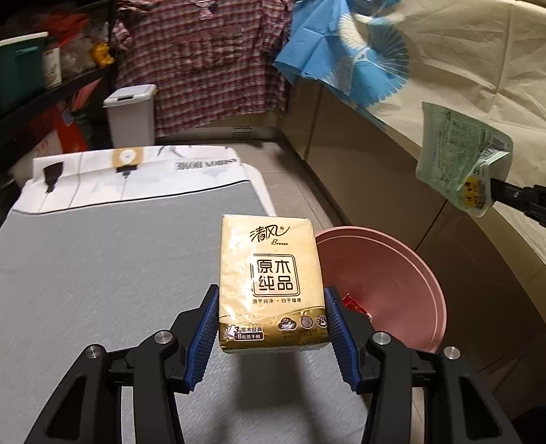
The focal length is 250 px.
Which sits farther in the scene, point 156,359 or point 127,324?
point 127,324

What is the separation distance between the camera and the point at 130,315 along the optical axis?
7.91 inches

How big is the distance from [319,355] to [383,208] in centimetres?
46.6

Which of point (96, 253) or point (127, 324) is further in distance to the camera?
point (96, 253)

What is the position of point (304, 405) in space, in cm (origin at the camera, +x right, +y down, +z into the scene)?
(2.5, 14.8, 16.0)

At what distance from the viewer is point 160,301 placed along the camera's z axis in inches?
8.66

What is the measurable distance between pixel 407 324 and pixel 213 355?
34.0 centimetres

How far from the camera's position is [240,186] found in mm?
371

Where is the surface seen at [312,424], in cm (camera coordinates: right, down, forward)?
(3.1, 16.0, 14.7)

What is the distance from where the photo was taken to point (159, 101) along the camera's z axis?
0.95 m

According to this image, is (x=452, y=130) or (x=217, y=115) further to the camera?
(x=217, y=115)

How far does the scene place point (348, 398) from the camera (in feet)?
0.53

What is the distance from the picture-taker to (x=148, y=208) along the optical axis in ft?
1.05

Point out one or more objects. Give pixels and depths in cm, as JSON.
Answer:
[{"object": "gold tissue pack", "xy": [269, 280], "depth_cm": 11.6}, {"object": "pink bin", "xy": [414, 275], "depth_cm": 37.3}, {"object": "grey cloth-covered table", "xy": [72, 287], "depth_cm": 20.2}, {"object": "green pouch", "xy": [459, 154], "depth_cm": 18.4}]

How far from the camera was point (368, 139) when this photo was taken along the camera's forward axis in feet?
1.93

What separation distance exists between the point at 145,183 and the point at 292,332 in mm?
354

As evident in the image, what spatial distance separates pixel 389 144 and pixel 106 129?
1.13 m

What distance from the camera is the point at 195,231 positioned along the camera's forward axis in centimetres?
29.7
